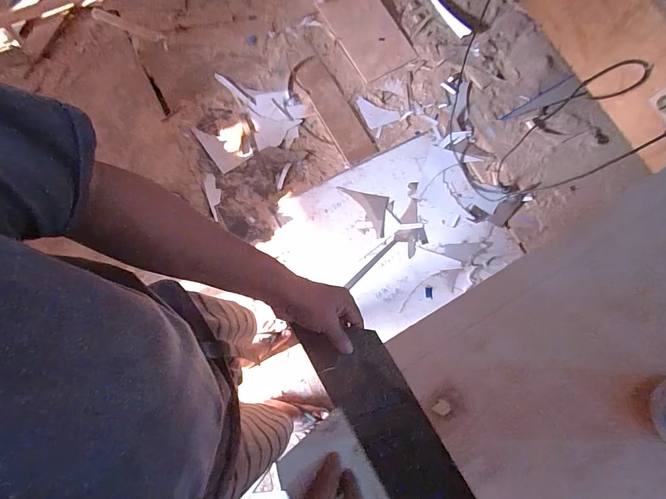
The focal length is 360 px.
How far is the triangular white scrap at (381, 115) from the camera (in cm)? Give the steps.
Endpoints: (356, 101), (400, 119)
Real span ≈ 20.5 cm
Span in pixels = √((400 - 356)² + (119 - 101)²) = 48 px
Distance from the camera = focal length · real span / span in pixels = 360 · 20.5 / 48 = 153.8 cm
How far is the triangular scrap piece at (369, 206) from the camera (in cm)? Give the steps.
Endpoints: (342, 187), (383, 237)
Real span ≈ 26.0 cm
Span in pixels = √((383 - 342)² + (237 - 187)²) = 65 px
Distance from the camera = focal length · real span / span in pixels = 360 · 26.0 / 65 = 144.0 cm
